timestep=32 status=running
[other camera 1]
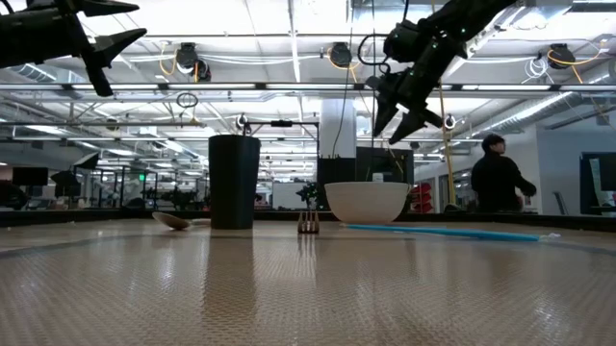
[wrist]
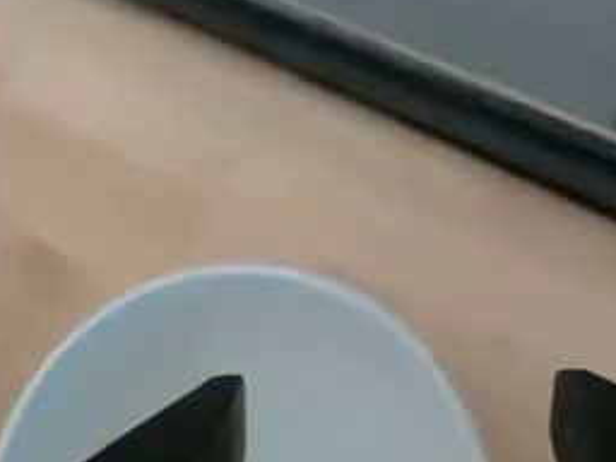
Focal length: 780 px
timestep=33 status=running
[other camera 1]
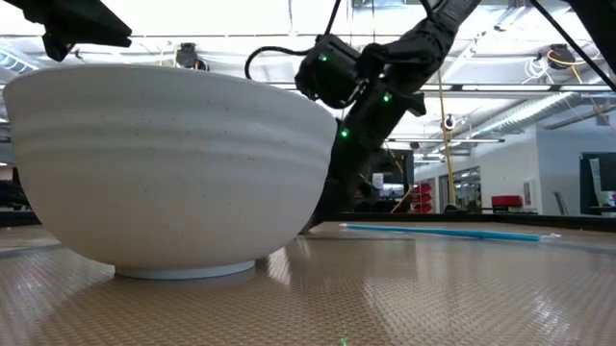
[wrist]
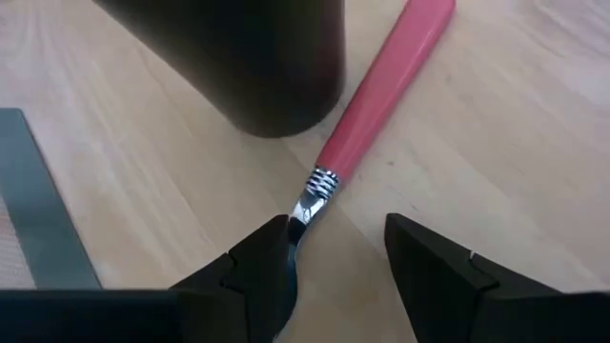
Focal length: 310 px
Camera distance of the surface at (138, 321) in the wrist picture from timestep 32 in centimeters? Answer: 24.2
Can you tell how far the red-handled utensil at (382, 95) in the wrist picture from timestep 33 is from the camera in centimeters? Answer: 11.6
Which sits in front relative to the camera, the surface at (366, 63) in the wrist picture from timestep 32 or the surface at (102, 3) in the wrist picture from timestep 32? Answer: surface at (366, 63) in the wrist picture from timestep 32
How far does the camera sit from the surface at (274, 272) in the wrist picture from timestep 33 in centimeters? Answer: 8.1
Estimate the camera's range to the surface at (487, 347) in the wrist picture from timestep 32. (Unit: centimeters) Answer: 27.2
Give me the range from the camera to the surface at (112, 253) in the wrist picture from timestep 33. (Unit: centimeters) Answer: 12.8
